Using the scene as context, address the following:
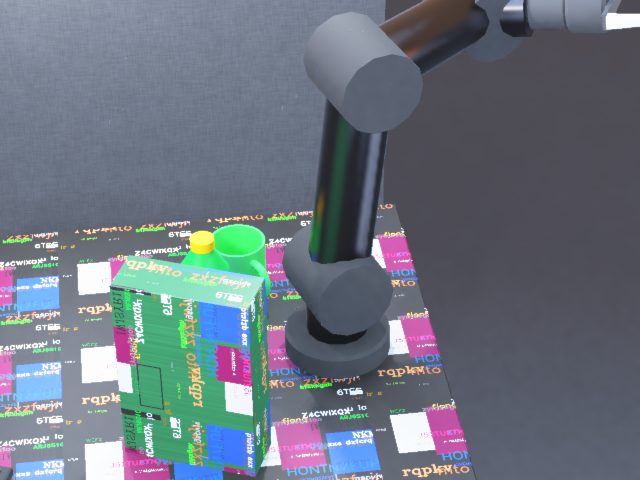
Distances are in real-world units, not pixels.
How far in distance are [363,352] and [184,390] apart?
27.4 cm

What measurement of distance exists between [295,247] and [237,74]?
0.452 meters

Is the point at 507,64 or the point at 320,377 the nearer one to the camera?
the point at 320,377

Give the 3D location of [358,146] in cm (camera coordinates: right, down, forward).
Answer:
(4.4, -10.8, 211.5)

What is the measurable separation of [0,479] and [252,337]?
34.9 centimetres

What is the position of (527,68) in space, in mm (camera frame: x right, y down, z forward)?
(487, -403, 4318)

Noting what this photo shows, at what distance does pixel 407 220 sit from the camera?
150.14 inches

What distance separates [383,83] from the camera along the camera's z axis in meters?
2.057

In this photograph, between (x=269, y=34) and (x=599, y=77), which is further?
(x=599, y=77)

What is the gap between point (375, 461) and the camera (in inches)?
84.57

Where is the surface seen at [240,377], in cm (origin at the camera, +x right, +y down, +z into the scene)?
(-8.8, 15.3, 204.6)

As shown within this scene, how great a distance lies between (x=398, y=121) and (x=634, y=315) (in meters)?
1.562

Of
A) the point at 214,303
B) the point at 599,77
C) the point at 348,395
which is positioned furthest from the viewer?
the point at 599,77

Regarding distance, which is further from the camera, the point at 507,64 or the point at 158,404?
the point at 507,64

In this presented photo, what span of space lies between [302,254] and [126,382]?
284 millimetres

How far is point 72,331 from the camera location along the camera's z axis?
2355 mm

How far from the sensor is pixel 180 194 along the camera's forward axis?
8.957ft

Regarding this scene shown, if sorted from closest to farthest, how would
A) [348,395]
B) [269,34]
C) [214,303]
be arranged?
1. [214,303]
2. [348,395]
3. [269,34]

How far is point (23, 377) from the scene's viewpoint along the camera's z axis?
228.1 cm

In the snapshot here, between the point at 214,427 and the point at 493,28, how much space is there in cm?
61.9

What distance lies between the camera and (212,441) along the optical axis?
211.5 cm

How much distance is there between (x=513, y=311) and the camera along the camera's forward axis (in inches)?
140.07

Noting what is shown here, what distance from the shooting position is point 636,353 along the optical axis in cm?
344.8
